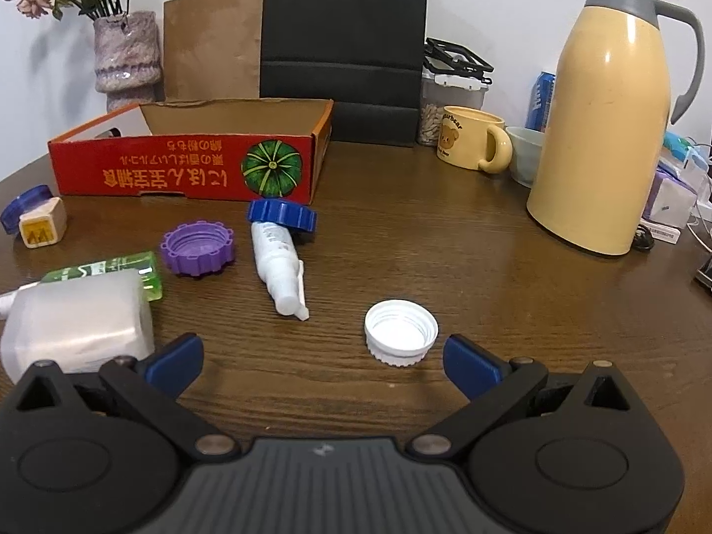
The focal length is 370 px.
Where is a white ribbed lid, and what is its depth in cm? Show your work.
Location: (401, 333)
Opposite edges: (364, 318), (432, 346)
Size in the image = sqrt((432 - 364)^2 + (346 - 318)^2) = 74 px
Real size: about 4.1 cm
Distance from the camera = focal length * real size / size in the image = 370 * 4.1 / 74 = 20.5 cm
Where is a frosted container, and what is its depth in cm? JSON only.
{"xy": [76, 328], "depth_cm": 15.1}
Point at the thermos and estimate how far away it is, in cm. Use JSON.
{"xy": [607, 115], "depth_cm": 24.8}
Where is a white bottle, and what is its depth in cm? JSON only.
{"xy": [279, 261], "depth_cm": 23.2}
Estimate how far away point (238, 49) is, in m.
0.552
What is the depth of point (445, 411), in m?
0.167
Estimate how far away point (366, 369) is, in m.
0.192
